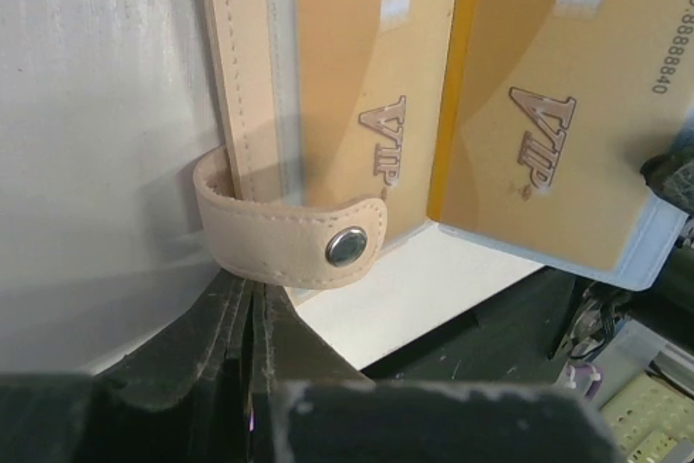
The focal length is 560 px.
TCP to the gold credit card near [585, 41] along tool axis ... 32 millimetres
the gold credit card near [585, 41] lateral offset from jaws ... 78 millimetres right
fingertip-to-strap lateral offset ... 4 millimetres right
